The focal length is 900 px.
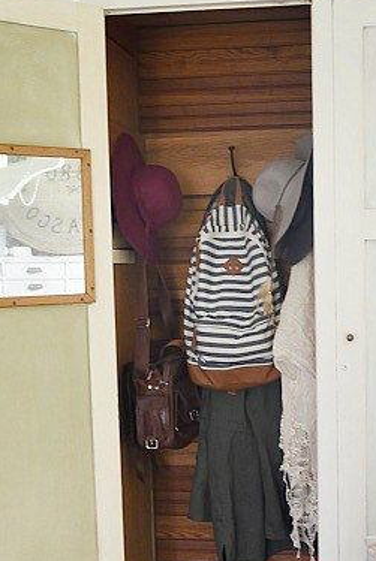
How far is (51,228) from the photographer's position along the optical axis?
249cm

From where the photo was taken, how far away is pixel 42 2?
8.13ft

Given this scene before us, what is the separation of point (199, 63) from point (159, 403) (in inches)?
45.9

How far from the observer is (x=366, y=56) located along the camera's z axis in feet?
7.85

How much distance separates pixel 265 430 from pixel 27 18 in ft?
4.41

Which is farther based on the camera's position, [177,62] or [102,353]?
[177,62]

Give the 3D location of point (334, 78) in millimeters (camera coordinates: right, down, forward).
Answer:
(388, -529, 2403)

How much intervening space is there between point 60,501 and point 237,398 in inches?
24.6

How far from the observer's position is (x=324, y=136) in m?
2.41

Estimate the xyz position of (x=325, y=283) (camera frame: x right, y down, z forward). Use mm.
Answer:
(371, 9, 2410)

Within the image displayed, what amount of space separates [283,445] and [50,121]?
1115mm

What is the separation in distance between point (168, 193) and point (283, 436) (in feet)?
2.81

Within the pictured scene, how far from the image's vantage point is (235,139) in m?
3.09

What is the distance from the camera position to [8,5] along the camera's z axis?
244 cm

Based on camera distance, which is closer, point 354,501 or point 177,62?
point 354,501

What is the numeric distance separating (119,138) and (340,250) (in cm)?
91

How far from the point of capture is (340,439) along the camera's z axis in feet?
7.90

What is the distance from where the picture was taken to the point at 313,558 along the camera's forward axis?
2.80 metres

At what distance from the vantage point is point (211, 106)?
312cm

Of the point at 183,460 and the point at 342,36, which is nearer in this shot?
the point at 342,36

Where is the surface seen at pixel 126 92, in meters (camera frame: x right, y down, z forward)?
(-0.20, -0.61, 3.07)
